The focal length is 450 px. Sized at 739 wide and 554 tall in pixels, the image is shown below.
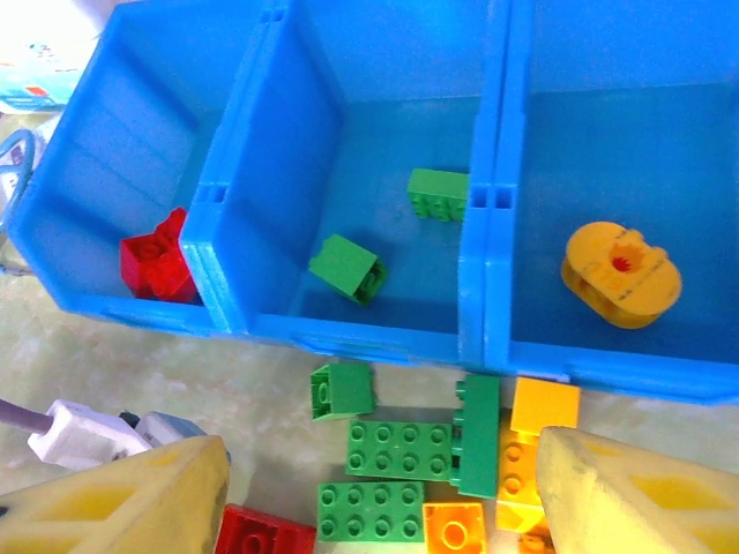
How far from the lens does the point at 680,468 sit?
0.070 m

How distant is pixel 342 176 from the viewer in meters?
0.368

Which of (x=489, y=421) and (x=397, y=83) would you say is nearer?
(x=489, y=421)

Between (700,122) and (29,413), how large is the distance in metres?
0.409

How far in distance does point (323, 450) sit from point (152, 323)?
154mm

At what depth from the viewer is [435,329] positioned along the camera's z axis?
30.2cm

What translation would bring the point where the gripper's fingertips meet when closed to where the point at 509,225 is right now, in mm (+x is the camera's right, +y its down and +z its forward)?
(58, -59, 105)

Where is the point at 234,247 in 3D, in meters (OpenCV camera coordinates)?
(-0.079, -0.017, 0.258)

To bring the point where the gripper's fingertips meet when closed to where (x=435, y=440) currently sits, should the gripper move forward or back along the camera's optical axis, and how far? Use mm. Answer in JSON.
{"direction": "forward", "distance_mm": 166}

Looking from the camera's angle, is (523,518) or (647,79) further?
(647,79)

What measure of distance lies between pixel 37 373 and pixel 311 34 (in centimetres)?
36.4

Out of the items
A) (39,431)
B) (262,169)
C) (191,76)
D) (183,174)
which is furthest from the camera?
(183,174)

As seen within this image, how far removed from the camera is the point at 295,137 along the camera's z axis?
1.034 ft

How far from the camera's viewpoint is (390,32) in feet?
1.047

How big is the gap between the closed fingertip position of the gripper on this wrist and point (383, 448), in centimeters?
18.5

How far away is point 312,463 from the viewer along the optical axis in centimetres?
29.5

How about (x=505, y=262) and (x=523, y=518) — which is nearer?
(x=505, y=262)

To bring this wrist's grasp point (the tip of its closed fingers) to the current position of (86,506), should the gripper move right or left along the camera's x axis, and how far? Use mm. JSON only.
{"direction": "left", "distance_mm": 47}

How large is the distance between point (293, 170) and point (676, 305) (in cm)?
25.9

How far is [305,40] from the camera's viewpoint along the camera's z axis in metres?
0.316

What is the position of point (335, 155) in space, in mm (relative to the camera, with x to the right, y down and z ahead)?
(-31, -103, 377)

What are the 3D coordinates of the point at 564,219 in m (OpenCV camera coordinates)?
(0.130, -0.039, 0.305)

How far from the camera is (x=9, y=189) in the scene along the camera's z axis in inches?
18.07

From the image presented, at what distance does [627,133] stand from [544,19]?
9.9 centimetres

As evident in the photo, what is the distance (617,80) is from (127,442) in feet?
1.224

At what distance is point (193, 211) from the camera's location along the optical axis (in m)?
0.251

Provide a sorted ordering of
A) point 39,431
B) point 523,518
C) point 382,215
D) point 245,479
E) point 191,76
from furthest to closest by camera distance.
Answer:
1. point 191,76
2. point 382,215
3. point 245,479
4. point 523,518
5. point 39,431
